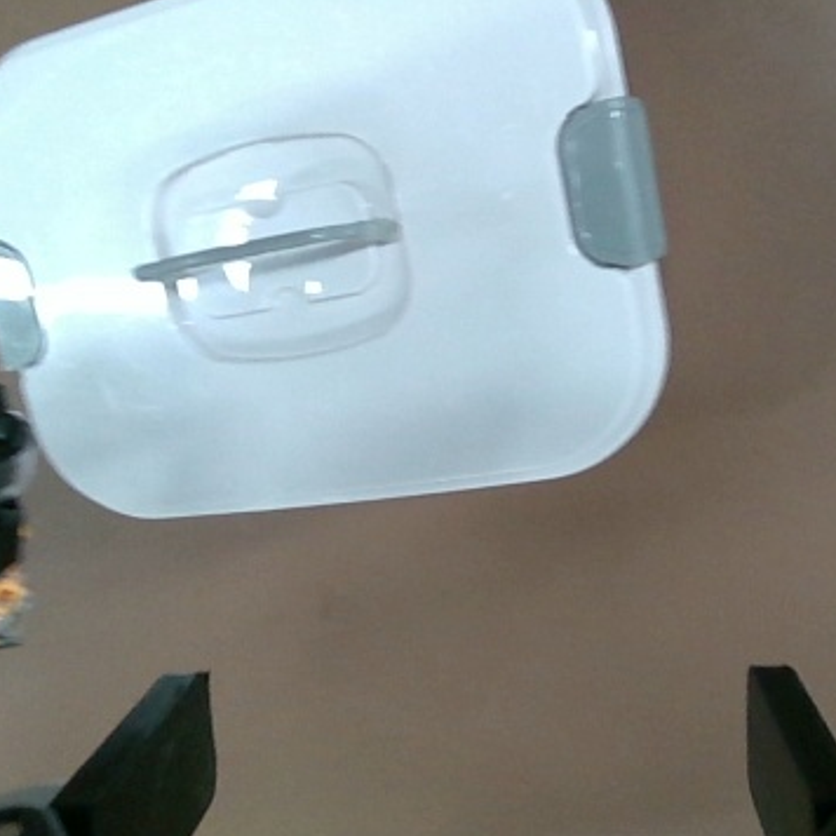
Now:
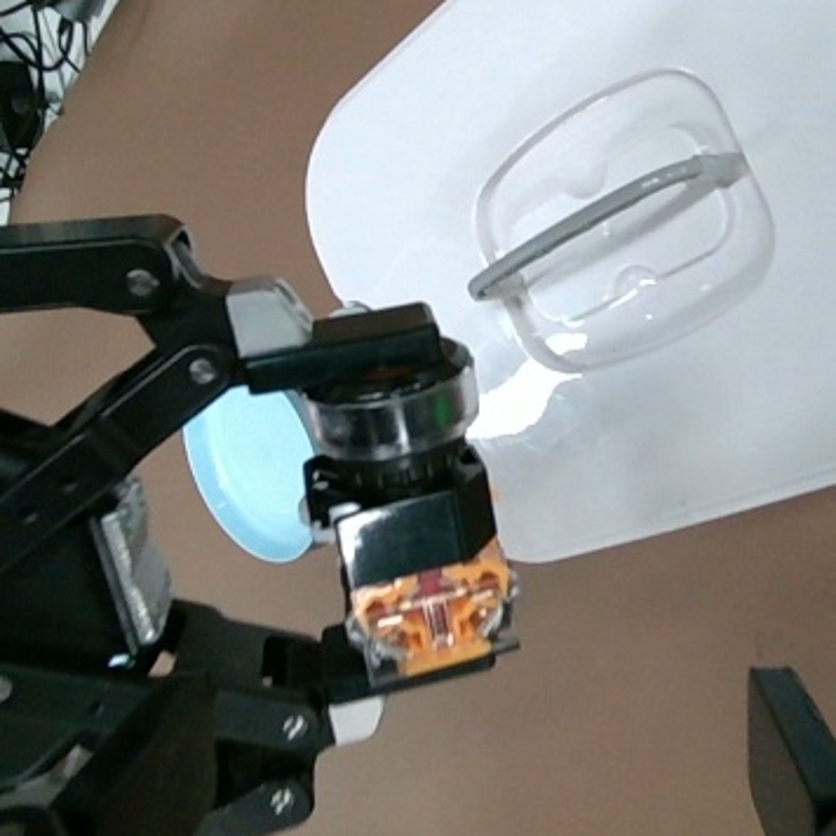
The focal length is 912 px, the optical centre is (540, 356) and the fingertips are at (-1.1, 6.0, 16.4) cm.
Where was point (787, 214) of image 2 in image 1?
[422, 282]
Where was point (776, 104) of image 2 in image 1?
[432, 195]
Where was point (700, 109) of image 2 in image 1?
[374, 176]
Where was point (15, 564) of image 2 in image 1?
out of view
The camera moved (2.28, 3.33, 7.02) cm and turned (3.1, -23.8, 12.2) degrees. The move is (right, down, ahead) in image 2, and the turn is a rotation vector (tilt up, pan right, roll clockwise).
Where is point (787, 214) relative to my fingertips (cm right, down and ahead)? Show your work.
Same point in image 1: (422, 282)
Lens distortion: small
Corrected for the turn = (422, 282) rotated by (-3.1, 23.8, -12.2) degrees = (797, 316)
Parallax in y = 316 − 214 = 102 px
Pixels from centre = 316 − 356 = -40 px
Depth = (focal length × move down − pixels from centre × move ahead) / parallax = (912 × 3.33 − (-40) × 7.02) / 102 = (3036.96 − (-280.8)) / 102 = 3317.76 / 102 = 32.5 cm
Right of the camera = (x − centre x) × depth / focal length = (787 − 540) × 32.5 / 912 = 8.8 cm
Down from the camera = (y − centre y) × depth / focal length = (214 − 356) × 32.5 / 912 = -5.1 cm
From the fingertips = (right, down, depth) − fingertips = (8.8, -5.1, 32.5) − (-1.1, 6.0, 16.4) = (9.9, -11.1, 16.1) cm
Between the fingers? no
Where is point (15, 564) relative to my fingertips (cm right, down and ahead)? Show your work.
Same point in image 1: out of view, so can't triangulate
Depth by eye ≈ 19.1 cm
Right of the camera = (x − centre x) × depth / focal length = (15 − 540) × 19.1 / 912 = -11.0 cm
Down from the camera = (y − centre y) × depth / focal length = (564 − 356) × 19.1 / 912 = 4.4 cm
From the fingertips = (right, down, depth) − fingertips = (-11.0, 4.4, 19.1) − (-1.1, 6.0, 16.4) = (-9.9, -1.6, 2.7) cm
Between the fingers? no
